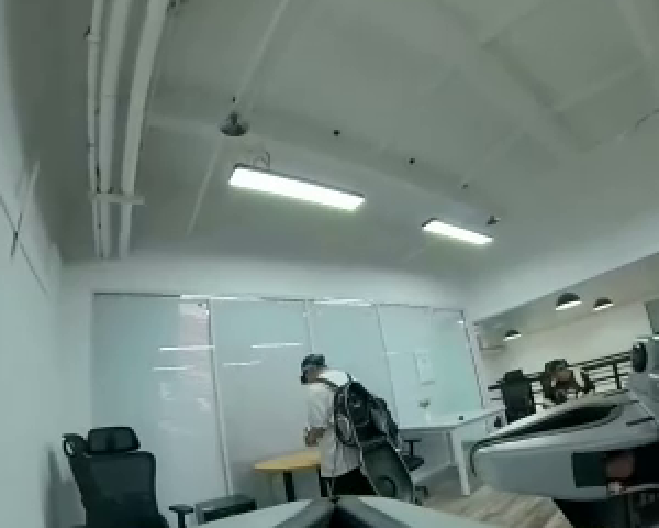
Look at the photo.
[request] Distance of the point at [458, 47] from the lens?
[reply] 2.62 m, roughly.
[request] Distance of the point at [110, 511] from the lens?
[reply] 1.32 m, roughly.
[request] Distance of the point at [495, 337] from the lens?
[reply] 5.74 m, roughly.
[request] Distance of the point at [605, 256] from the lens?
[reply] 3.94 m, roughly.
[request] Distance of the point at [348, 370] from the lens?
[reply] 3.54 m, roughly.
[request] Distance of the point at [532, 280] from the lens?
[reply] 4.59 m, roughly.
